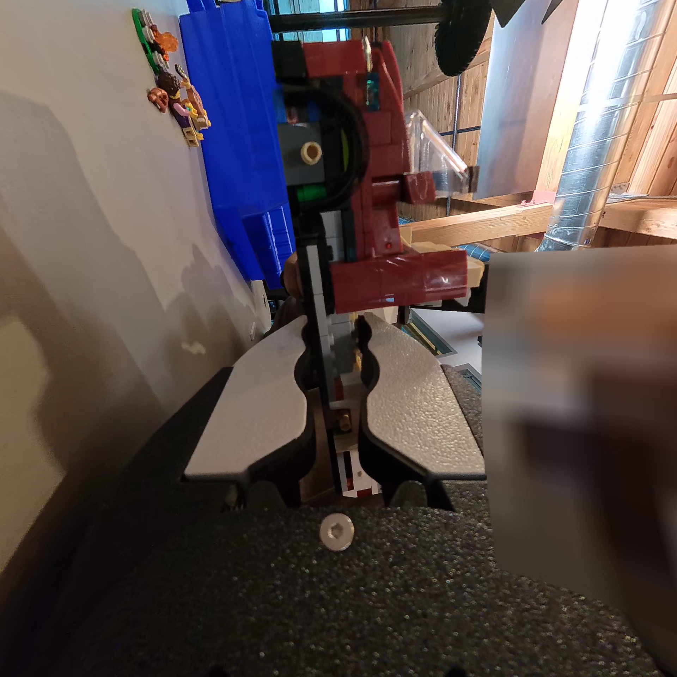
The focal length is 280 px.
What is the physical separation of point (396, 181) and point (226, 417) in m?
0.086

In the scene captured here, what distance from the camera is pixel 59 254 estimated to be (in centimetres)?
7.8

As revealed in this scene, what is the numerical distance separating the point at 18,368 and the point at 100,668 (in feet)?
0.188

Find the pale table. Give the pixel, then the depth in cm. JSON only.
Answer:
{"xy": [91, 219], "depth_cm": 9.5}

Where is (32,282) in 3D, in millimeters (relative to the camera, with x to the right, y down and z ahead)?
(-73, -13, 68)

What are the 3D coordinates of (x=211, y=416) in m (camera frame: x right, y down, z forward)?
(-0.034, 0.021, 0.076)

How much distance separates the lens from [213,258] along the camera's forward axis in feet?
0.829

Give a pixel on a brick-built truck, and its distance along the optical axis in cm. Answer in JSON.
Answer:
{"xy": [369, 153], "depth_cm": 8.3}

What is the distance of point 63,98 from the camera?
0.094 meters

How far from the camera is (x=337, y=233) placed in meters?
0.090

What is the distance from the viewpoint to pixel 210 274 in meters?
0.228

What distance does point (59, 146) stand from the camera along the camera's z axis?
87mm

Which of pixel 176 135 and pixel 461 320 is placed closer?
pixel 176 135

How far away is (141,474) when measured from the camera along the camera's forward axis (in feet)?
0.205

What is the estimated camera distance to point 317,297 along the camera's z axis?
94 millimetres

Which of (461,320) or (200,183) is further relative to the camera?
(461,320)

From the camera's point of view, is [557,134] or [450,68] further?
[557,134]

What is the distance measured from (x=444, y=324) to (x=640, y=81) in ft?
7.419

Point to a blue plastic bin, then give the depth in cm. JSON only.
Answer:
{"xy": [235, 121], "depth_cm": 31.7}

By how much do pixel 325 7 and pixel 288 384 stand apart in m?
7.405
